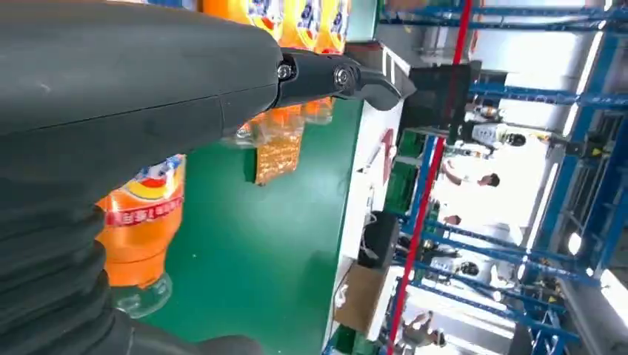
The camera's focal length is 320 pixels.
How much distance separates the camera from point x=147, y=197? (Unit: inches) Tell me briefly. The image puts point x=147, y=197 at a depth of 8.9 inches.
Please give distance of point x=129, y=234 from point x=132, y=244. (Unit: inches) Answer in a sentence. A straight line from point x=129, y=234 to point x=132, y=244 would be 0.3 inches long.
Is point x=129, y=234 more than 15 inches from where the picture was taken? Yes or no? No.
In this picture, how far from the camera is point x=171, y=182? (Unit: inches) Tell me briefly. The camera depth at point x=171, y=182 is 9.5 inches.
